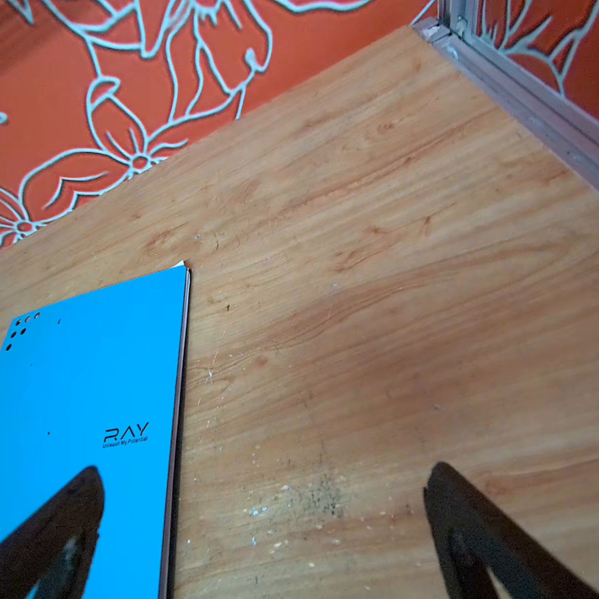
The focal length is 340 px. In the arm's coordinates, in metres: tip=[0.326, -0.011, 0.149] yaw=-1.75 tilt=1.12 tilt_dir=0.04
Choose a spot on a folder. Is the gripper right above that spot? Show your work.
Folder: pixel (68, 405)
Where the gripper would land: (354, 510)
Gap right in the picture ≈ -0.245 m
Gap up in the picture ≈ 0.083 m
Picture right, in the arm's axes = (cos(yaw), sin(yaw)) = (cos(-1.75), sin(-1.75)) = (-0.178, -0.984)
Picture up, in the arm's axes = (-sin(yaw), cos(yaw)) = (0.984, -0.178)
Move = gap right × picture right + gap up × picture up = -0.245 × (-0.178, -0.984) + 0.083 × (0.984, -0.178) = (0.125, 0.226) m
Target = tip + move = (0.326, -0.011) + (0.125, 0.226) = (0.451, 0.215) m
Distance to move = √(0.125² + 0.226²) = 0.258 m
Lined up (within 0.02 m)? 0.258 ≥ 0.02, so no
